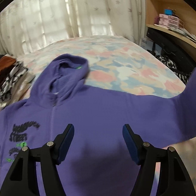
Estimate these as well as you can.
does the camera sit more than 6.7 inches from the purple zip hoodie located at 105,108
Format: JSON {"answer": true}
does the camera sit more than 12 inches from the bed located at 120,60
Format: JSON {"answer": true}
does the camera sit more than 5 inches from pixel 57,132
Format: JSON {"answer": true}
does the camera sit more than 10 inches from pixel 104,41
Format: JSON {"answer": true}
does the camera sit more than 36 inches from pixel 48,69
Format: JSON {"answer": false}
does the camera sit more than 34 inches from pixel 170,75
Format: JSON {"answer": false}
